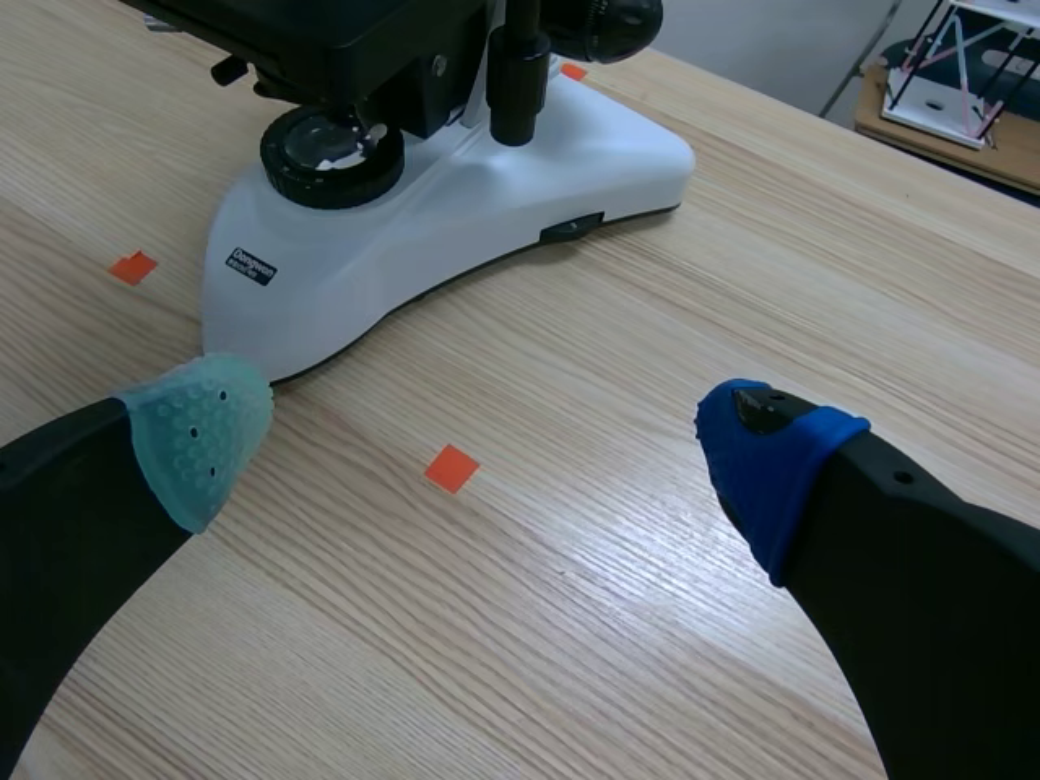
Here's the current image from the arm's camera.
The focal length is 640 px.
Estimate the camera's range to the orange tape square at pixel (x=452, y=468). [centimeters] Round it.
31 centimeters
